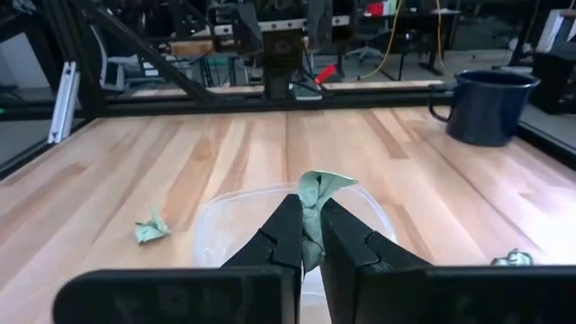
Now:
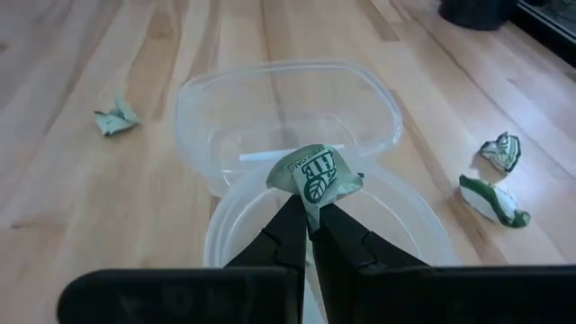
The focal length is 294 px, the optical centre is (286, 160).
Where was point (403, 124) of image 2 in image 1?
[409, 239]
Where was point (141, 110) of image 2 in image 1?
[173, 222]
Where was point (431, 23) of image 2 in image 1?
[439, 142]
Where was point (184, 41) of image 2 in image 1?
[219, 163]
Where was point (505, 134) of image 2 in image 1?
[515, 250]
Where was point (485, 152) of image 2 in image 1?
hidden
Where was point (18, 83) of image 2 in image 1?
[85, 198]
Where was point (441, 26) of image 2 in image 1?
[449, 144]
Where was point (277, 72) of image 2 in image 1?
[293, 189]
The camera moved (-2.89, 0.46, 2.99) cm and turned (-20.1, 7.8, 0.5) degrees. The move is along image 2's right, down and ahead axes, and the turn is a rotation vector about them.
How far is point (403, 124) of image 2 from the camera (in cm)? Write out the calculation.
In image 1: (409, 239)
Lens distortion: small
With the camera's turn undone = (409, 239) rotated by (20.1, -7.8, -0.5) degrees = (361, 132)
Parallax in x = 361 - 403 = -42 px
Pixels from centre = 361 - 286 = 75 px
Depth = (focal length · move right - pixels from centre · move ahead) / parallax = (294 · (-2.89) - 75 · 2.99) / (-42) = (-849.66 - 224.25) / (-42) = -1073.91 / (-42) = 25.6 cm
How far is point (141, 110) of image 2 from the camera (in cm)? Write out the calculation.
In image 1: (173, 222)
Lens distortion: small
With the camera's turn undone = (173, 222) rotated by (20.1, -7.8, -0.5) degrees = (126, 119)
Parallax in x = 126 - 141 = -15 px
Pixels from centre = 126 - 286 = -160 px
Depth = (focal length · move right - pixels from centre · move ahead) / parallax = (294 · (-2.89) - (-160) · 2.99) / (-15) = (-849.66 - (-478.4)) / (-15) = -371.26 / (-15) = 24.8 cm
